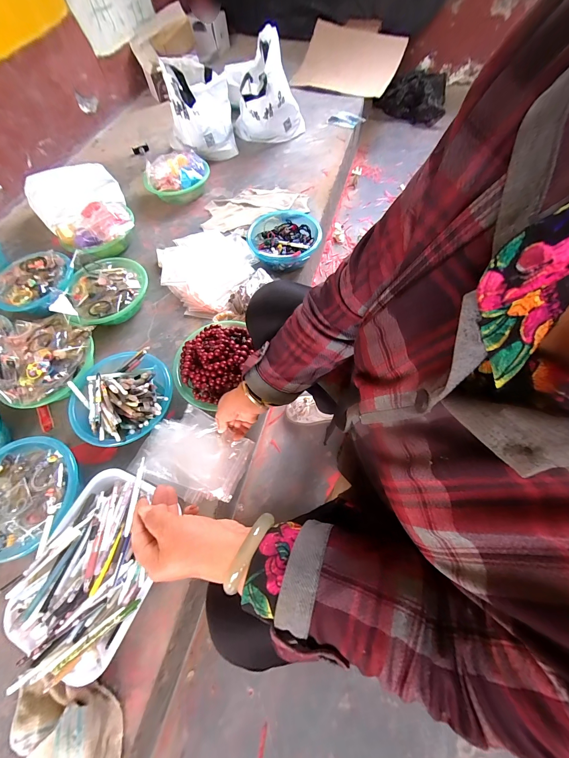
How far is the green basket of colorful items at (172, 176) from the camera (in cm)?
103.0
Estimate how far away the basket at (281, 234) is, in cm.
89.2
